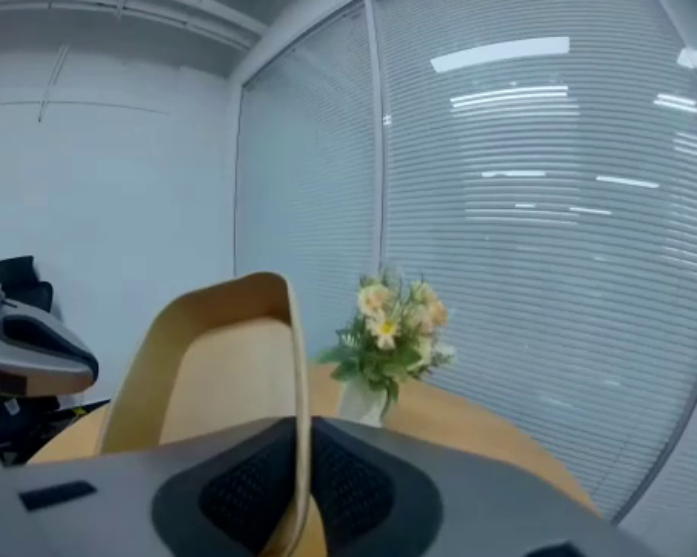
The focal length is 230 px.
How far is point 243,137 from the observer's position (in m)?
1.41

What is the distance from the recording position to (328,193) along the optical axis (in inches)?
40.10

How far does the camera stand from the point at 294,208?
114.7 cm

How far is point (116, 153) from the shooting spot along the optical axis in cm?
93.4

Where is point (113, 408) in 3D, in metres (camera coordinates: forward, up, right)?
(0.082, -0.078, -0.140)

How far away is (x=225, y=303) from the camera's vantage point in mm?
160

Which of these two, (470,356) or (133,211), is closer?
(470,356)

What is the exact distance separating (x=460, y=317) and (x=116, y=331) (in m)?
1.81

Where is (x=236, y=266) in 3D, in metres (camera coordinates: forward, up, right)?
(1.535, 0.095, -0.797)

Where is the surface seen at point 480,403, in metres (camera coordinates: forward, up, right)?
(0.657, -0.381, 0.437)

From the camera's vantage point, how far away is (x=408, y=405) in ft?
1.78

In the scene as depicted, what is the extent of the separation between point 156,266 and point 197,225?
41.1 cm

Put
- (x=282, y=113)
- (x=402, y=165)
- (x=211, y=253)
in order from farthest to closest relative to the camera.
(x=211, y=253), (x=282, y=113), (x=402, y=165)

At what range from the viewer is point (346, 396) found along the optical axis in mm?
293

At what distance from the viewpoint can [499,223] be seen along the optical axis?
0.64 metres

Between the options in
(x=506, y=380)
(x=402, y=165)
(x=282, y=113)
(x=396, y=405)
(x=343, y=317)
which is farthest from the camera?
(x=282, y=113)

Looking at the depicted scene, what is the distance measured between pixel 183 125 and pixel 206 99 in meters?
0.32

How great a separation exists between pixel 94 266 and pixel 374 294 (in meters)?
1.65

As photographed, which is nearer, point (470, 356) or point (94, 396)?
point (470, 356)

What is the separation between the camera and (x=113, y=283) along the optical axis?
38.07 inches

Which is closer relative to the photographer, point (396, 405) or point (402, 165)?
point (396, 405)

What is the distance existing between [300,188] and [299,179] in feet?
0.17

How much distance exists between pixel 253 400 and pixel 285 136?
1.38 m
